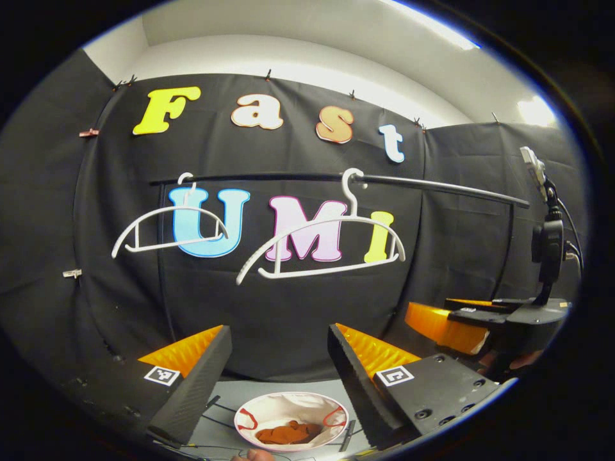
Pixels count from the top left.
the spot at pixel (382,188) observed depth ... 949 millimeters
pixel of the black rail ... (446,187)
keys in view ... 0
